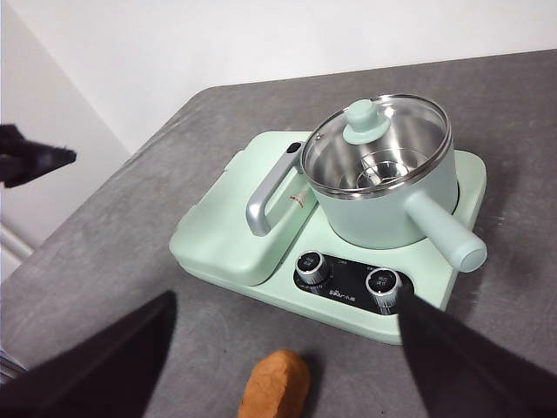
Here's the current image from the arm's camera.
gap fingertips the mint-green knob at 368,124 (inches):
11.5
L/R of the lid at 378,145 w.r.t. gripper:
right
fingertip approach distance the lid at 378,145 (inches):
12.2
